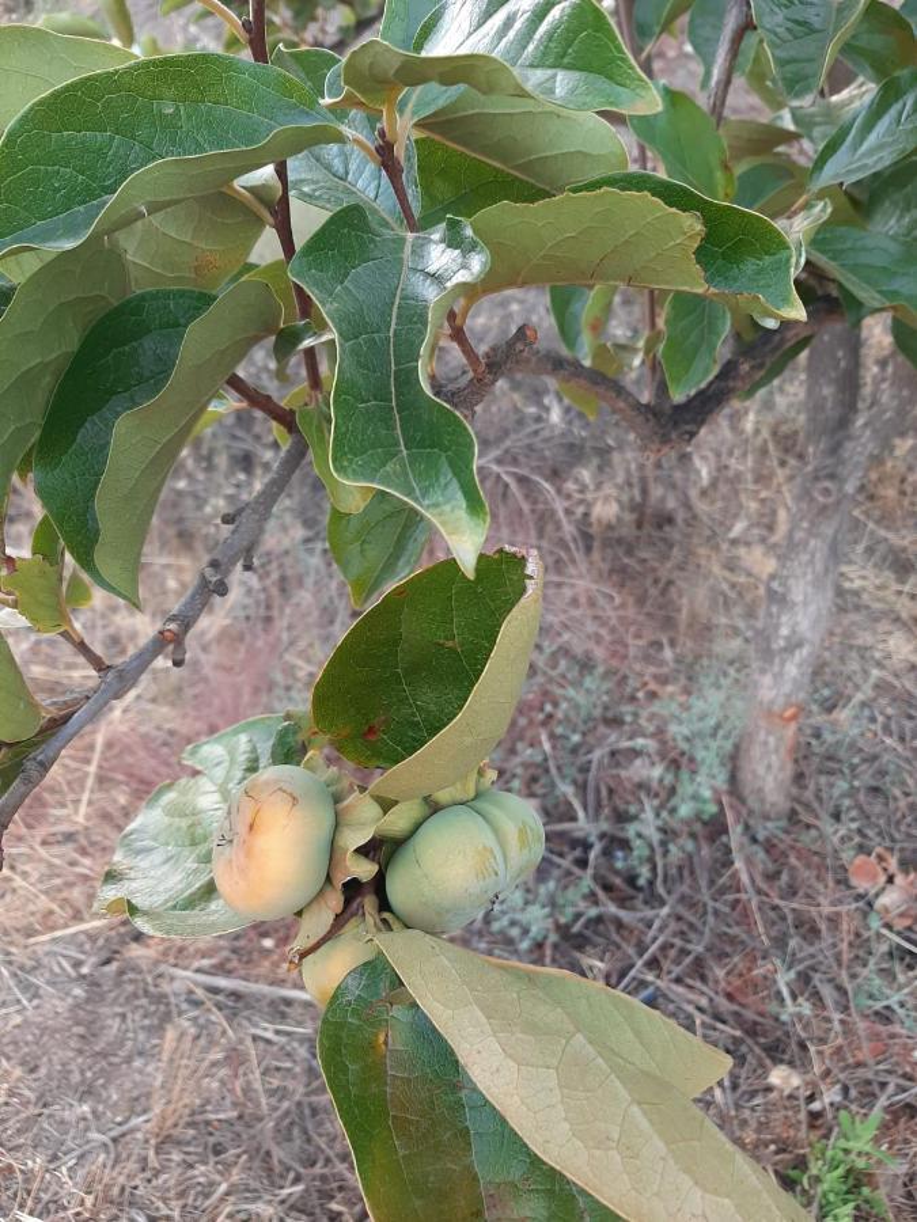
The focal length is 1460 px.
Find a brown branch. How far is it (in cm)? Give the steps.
Position in the image: (622, 401)
Edge pixels: (438, 395), (837, 317)
Span in the image = sqrt((837 - 438)**2 + (395 - 317)**2) = 407 px
True span ~ 23.7 cm
Distance = focal length * true span / span in the image = 1460 * 23.7 / 407 = 85.0 cm
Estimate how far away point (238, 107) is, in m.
0.506
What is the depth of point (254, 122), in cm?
50.8
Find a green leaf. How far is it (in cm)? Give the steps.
Position in the image: (387, 364)
Edge pixels: (360, 207), (466, 570)
Span in the image = sqrt((466 - 360)**2 + (570 - 207)**2) = 378 px
True span ~ 12.9 cm
Distance = focal length * true span / span in the image = 1460 * 12.9 / 378 = 49.8 cm
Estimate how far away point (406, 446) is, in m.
0.479
